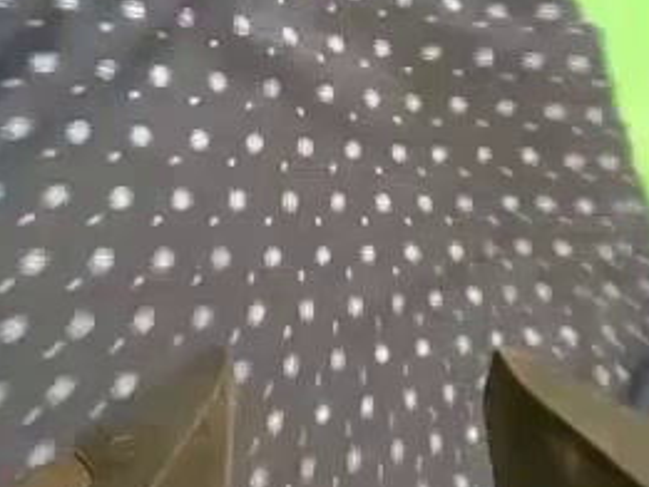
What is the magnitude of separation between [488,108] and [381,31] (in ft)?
0.157

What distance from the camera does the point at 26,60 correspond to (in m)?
0.173

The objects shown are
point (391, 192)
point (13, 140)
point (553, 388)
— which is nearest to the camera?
point (553, 388)

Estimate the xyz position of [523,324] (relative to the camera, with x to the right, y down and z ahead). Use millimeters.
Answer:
(64, 26, 270)

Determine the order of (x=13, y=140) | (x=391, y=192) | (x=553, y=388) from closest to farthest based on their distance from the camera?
(x=553, y=388)
(x=13, y=140)
(x=391, y=192)

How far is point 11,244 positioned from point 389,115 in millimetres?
115

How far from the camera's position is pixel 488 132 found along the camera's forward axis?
26.1 cm

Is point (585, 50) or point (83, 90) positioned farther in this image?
point (585, 50)

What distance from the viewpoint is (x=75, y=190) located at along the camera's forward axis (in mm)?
182

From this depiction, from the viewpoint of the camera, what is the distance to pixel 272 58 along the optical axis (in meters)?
0.212

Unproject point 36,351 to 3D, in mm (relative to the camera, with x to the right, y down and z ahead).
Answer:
(-66, 24, 178)

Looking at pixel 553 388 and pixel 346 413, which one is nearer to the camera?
pixel 553 388

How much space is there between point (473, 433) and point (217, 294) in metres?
0.102

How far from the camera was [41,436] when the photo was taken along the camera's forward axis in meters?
0.178

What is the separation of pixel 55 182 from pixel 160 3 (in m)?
0.050

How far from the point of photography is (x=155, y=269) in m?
0.195

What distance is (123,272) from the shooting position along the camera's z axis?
190 millimetres

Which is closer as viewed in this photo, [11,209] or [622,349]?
[11,209]

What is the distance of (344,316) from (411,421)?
0.042 m

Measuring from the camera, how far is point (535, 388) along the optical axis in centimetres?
9.0

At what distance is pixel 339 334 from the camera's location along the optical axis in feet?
0.745

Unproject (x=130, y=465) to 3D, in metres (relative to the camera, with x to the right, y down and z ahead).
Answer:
(-0.017, 0.019, 0.069)
